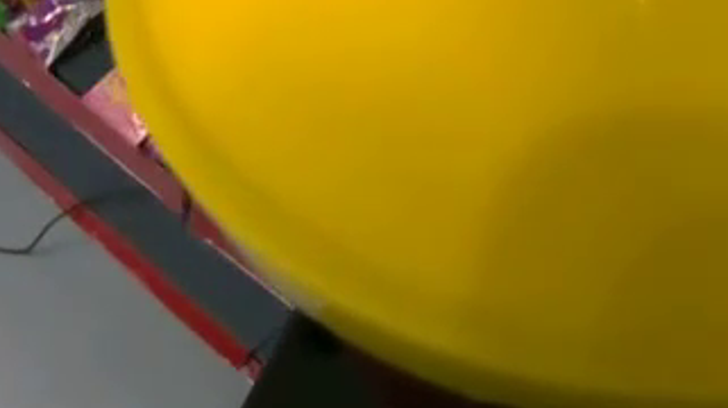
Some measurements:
Depth comparison of point column 5, row 338 and point column 85, row 100: the farther is point column 5, row 338.
Point column 14, row 400 lies at roughly 1.3 m from the camera.
The vector from point column 85, row 100 to point column 5, row 338 has a length of 0.6 m.
The depth at point column 51, row 316 is 1.4 m.
From the viewpoint of this photo, point column 41, row 350 is 1.3 m away.
